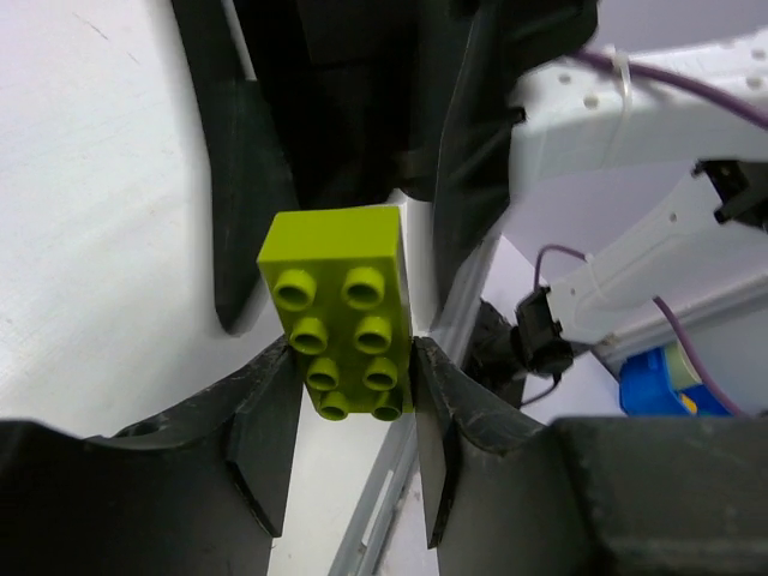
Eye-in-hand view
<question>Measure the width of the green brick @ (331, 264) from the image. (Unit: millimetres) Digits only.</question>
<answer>33</answer>
